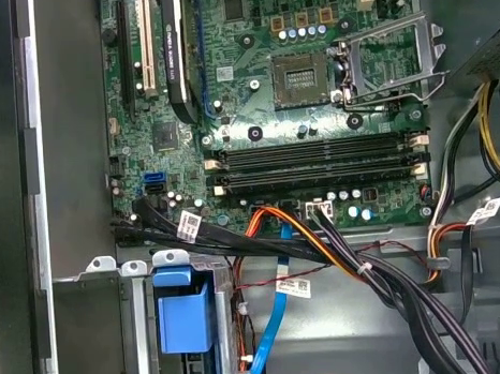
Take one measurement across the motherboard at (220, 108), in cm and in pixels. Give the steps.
True size ≈ 24.7 cm
Endpoints: (107, 108), (425, 108)
Apparent size = 425 - 107 = 318 px
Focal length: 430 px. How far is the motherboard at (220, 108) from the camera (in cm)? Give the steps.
Distance = focal length · true size / apparent size = 430 · 24.7 / 318 = 33.4 cm
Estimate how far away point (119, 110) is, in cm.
35.2
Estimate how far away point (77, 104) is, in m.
0.29
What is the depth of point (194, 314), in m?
0.20
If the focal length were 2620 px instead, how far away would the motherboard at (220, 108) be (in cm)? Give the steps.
Distance = focal length · true size / apparent size = 2620 · 24.7 / 318 = 203.5 cm
